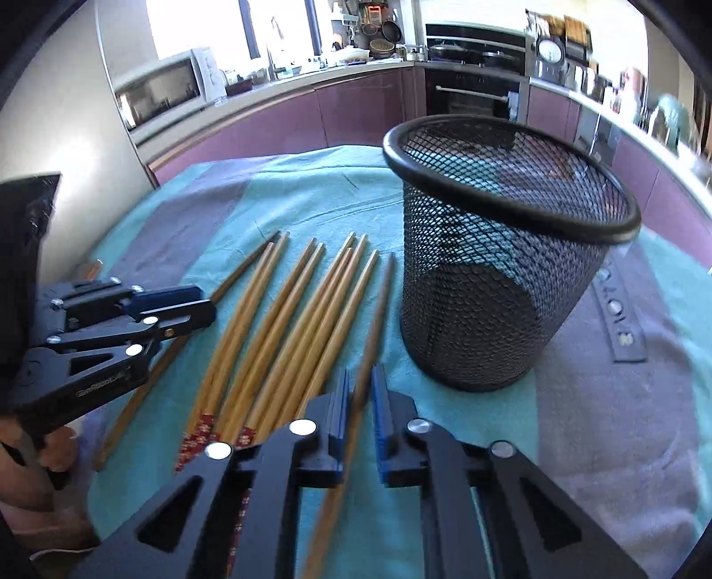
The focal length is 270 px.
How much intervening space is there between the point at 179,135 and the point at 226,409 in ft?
2.220

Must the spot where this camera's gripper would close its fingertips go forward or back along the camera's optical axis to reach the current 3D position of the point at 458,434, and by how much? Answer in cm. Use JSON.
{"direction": "back", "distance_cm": 2.5}

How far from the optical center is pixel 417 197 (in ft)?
0.244

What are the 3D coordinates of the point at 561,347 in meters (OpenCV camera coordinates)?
(0.113, 0.021, 0.120)

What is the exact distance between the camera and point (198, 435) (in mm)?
108

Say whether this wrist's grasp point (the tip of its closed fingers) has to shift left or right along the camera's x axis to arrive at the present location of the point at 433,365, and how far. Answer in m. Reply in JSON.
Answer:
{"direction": "right", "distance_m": 0.032}

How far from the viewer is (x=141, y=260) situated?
0.219 meters

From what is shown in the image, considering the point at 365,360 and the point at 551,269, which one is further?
the point at 365,360

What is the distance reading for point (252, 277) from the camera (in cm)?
17.0

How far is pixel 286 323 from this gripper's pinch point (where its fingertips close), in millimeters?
54

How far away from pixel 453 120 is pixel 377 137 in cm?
166.9

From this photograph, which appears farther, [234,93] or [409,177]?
[234,93]

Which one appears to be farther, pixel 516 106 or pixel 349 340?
pixel 516 106

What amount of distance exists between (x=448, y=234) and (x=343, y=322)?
0.083 metres

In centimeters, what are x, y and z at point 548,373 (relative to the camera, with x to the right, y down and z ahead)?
(9.7, 3.4, 11.3)

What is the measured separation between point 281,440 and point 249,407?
6.0 cm

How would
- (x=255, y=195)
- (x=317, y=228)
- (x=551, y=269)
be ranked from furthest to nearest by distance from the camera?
(x=255, y=195)
(x=317, y=228)
(x=551, y=269)

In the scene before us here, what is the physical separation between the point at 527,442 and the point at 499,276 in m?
0.082

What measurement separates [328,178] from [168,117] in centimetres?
75.9

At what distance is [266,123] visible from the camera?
68.1cm

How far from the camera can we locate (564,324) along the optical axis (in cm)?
12.8

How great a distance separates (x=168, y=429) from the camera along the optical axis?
4.50 inches

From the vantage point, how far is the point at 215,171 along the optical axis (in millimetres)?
335

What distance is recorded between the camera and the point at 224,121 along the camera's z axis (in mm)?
549

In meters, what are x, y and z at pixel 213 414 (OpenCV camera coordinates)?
(-0.073, 0.054, 0.117)

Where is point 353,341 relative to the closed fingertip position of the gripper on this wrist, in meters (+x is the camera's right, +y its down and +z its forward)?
(-0.003, -0.019, 0.010)

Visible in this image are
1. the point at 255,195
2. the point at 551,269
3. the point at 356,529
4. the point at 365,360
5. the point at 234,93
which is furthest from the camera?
the point at 234,93
